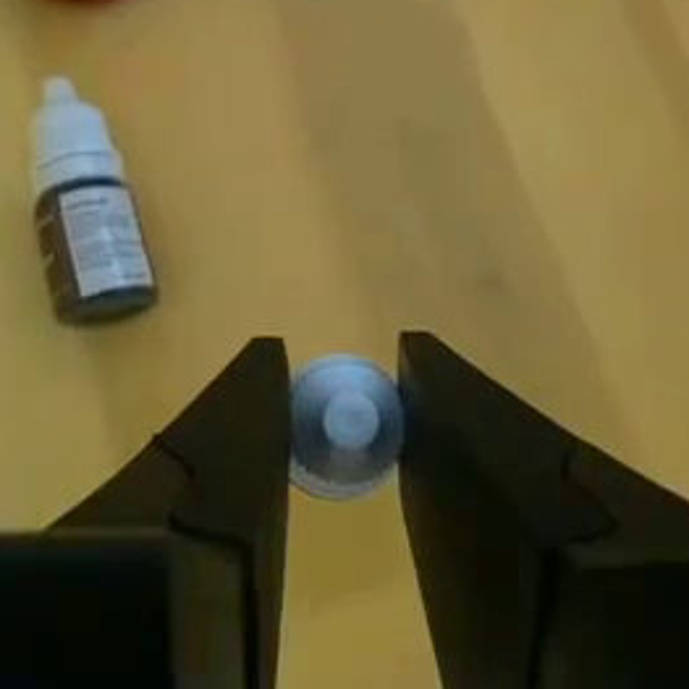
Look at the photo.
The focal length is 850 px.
Query: I'm wondering whether the small bottle @ (100, 279) is less wide than 4 centimeters. Write 1 for yes and 0 for no.
Result: 1
Query: Find the distance between the cap @ (77, 155) and the camera. Roughly is fine. Tell me briefly.
Result: Approximately 15 centimeters.
Query: distance from the small bottle @ (100, 279) to the yellow tray @ (485, 132)? Roughly is fine. Tell me briefly.
Result: Approximately 8 centimeters.
